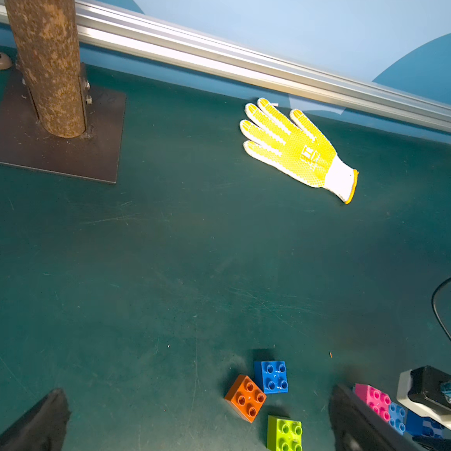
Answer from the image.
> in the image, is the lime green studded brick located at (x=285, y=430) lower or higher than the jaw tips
In the image, the lime green studded brick located at (x=285, y=430) appears lower than the jaw tips.
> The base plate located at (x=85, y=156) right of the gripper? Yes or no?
No
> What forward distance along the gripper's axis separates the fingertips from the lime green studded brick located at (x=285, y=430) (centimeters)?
Looks like 10.0 cm.
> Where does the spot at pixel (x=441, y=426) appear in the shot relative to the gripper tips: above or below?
In the shot, the spot at pixel (x=441, y=426) is below the gripper tips.
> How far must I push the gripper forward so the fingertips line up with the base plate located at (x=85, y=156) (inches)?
About 10.8 in.
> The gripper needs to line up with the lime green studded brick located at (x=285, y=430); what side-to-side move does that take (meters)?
0.093 m to the right or so.
